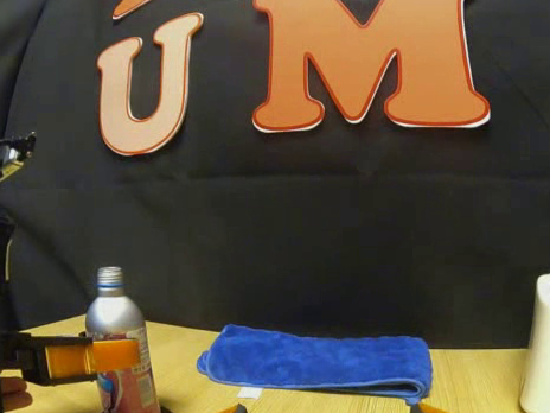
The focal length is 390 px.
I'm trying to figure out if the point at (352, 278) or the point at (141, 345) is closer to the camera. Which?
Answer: the point at (141, 345)
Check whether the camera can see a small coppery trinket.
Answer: no
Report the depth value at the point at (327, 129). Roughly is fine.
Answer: about 22 inches
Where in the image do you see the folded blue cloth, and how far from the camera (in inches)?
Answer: (309, 361), 19 inches
